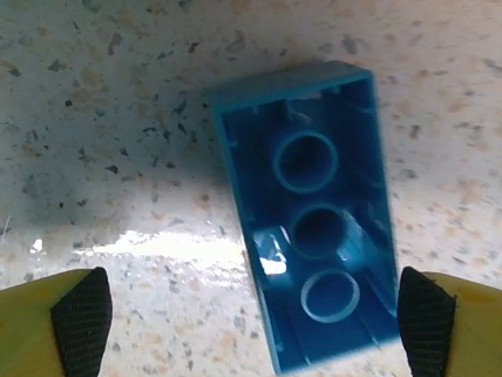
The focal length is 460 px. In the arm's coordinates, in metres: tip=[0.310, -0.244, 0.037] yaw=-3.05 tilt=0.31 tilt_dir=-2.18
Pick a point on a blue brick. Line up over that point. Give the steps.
Blue brick: at (305, 209)
Going straight down, the gripper lands at: (235, 237)
Gap right in the picture ≈ 0.013 m
Gap up in the picture ≈ 0.013 m
Picture right, in the arm's axes = (cos(yaw), sin(yaw)) = (cos(-3.05), sin(-3.05)) = (-0.996, -0.091)
Picture up, in the arm's axes = (-sin(yaw), cos(yaw)) = (0.091, -0.996)
Move = gap right * picture right + gap up * picture up = 0.013 * (-0.996, -0.091) + 0.013 * (0.091, -0.996) = (-0.012, -0.014) m
Target = tip + move = (0.310, -0.244) + (-0.012, -0.014) = (0.298, -0.258) m
Length of the move = sqrt((-0.012)^2 + (-0.014)^2) = 0.018 m
Already lined up (within 0.02 m)? 0.018 < 0.02, so yes
